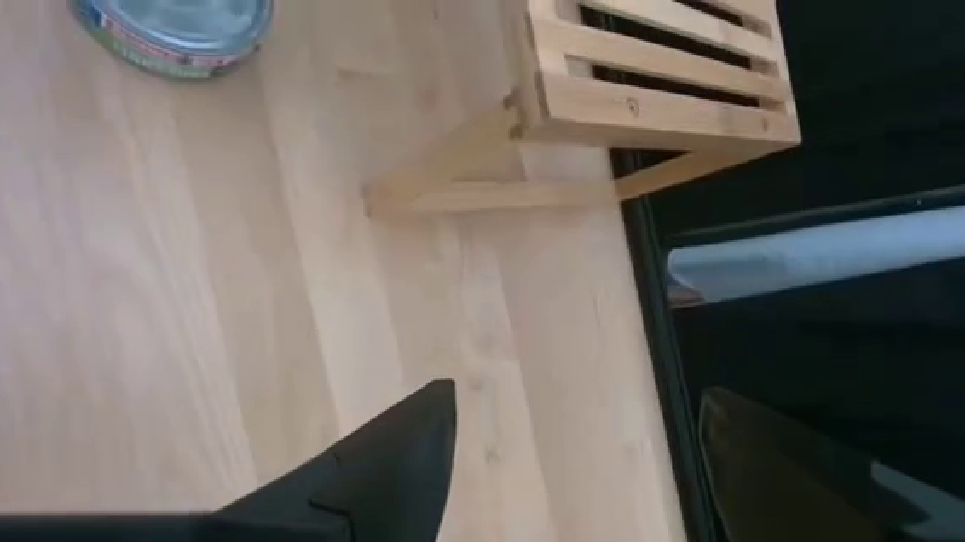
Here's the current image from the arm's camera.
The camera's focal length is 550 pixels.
To face the tin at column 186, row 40 head-on, the hand should translate 176 mm left and 84 mm up.
The z-distance from the camera to the tin is 258 mm.
